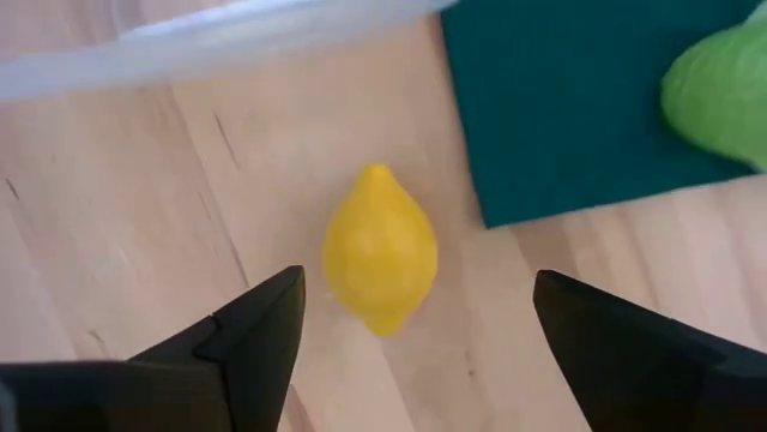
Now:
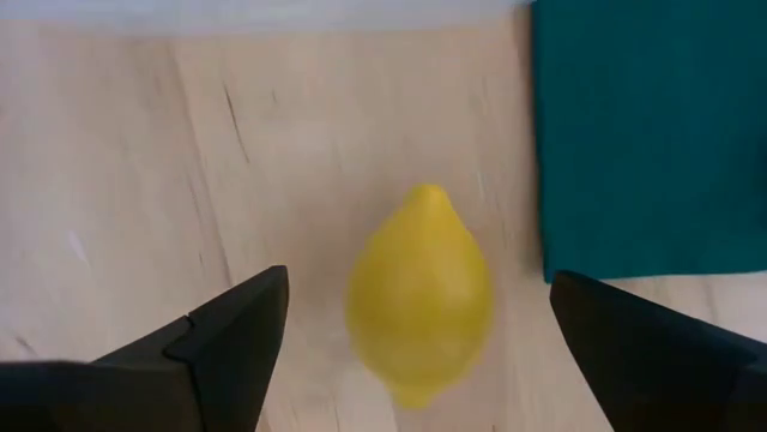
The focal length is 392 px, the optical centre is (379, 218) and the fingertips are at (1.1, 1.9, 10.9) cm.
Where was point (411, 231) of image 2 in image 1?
[362, 201]
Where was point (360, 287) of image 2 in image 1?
[331, 249]
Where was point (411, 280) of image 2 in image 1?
[367, 241]
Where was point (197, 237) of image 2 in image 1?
[209, 232]
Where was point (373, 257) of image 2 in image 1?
[338, 225]
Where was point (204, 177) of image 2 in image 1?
[208, 184]
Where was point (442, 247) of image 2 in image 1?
[386, 209]
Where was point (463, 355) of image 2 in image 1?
[416, 291]
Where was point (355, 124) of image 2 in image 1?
[318, 127]
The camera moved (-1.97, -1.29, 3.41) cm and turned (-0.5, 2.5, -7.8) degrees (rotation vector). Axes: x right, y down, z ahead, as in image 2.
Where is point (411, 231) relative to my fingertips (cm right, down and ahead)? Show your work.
Same point in image 1: (362, 201)
Lens distortion: small
With the camera's turn undone = (362, 201) rotated by (0.5, -2.5, 7.8) degrees = (348, 194)
Parallax in x = 348 - 411 = -63 px
Pixels from centre = 348 - 379 = -31 px
Depth = (focal length × move right - pixels from centre × move ahead) / parallax = (392 × (-1.97) - (-31) × 3.41) / (-63) = (-772.24 - (-105.71)) / (-63) = -666.53 / (-63) = 10.6 cm
Right of the camera = (x - centre x) × depth / focal length = (411 - 379) × 10.6 / 392 = 0.9 cm
Down from the camera = (y - centre y) × depth / focal length = (231 - 218) × 10.6 / 392 = 0.4 cm
Offset = (right, down, depth) - fingertips = (0.9, 0.4, 10.6) - (1.1, 1.9, 10.9) = (-0.2, -1.5, -0.3) cm
Between the fingers? maybe
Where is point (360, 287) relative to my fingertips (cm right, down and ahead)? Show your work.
Same point in image 1: (331, 249)
Lens distortion: small
With the camera's turn undone = (331, 249) rotated by (0.5, -2.5, 7.8) degrees = (310, 238)
Parallax in x = 310 - 360 = -50 px
Pixels from centre = 310 - 379 = -69 px
Depth = (focal length × move right - pixels from centre × move ahead) / parallax = (392 × (-1.97) - (-69) × 3.41) / (-50) = (-772.24 - (-235.29)) / (-50) = -536.95 / (-50) = 10.7 cm
Right of the camera = (x - centre x) × depth / focal length = (360 - 379) × 10.7 / 392 = -0.5 cm
Down from the camera = (y - centre y) × depth / focal length = (287 - 218) × 10.7 / 392 = 1.9 cm
Offset = (right, down, depth) - fingertips = (-0.5, 1.9, 10.7) - (1.1, 1.9, 10.9) = (-1.6, 0.0, -0.2) cm
Between the fingers? yes
